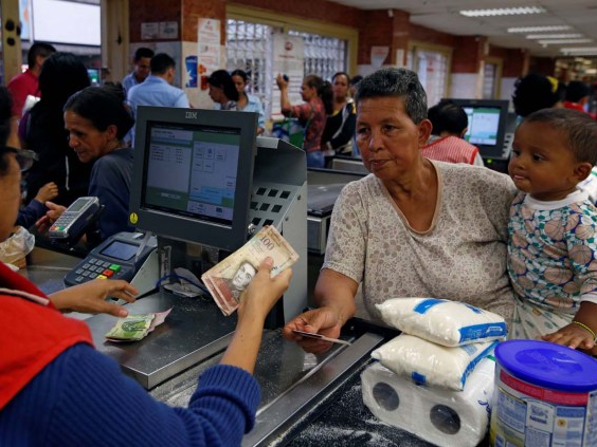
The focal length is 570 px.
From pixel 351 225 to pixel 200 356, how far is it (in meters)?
0.54

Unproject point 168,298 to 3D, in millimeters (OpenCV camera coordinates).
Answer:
(-318, 184, 1396)

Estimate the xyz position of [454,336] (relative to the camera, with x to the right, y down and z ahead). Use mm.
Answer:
(252, 183, 931)

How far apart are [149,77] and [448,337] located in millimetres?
4301

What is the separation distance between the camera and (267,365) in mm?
1131

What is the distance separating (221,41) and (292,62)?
72.4 inches

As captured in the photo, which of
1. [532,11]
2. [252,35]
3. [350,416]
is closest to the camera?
[350,416]

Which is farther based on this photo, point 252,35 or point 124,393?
point 252,35

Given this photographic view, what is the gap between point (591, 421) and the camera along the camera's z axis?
74 cm

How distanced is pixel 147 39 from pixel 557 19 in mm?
7554

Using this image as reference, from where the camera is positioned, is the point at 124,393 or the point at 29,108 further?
the point at 29,108

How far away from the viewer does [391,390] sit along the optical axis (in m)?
0.96

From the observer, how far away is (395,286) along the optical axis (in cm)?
143

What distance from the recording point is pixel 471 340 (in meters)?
0.97

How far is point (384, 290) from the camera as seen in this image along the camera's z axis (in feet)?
4.74

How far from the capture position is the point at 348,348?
3.91ft

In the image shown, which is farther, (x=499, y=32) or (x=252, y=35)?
(x=499, y=32)

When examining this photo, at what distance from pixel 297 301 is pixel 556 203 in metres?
0.67

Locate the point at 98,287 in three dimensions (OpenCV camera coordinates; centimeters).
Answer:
(-42, 14, 121)

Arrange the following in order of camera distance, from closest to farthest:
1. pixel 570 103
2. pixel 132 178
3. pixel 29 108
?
1. pixel 132 178
2. pixel 29 108
3. pixel 570 103

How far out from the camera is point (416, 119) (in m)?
1.46

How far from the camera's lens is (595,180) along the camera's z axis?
241cm

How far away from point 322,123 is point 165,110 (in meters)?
4.26
